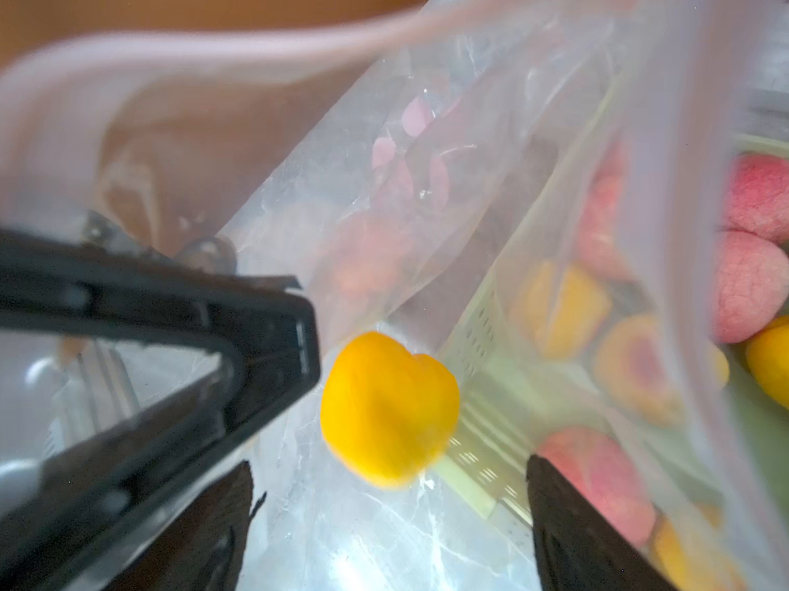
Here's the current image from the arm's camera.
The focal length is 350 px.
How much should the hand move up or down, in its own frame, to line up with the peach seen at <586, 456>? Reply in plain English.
You'd move 8 centimetres down.

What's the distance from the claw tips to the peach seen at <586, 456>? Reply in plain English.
Roughly 16 centimetres.

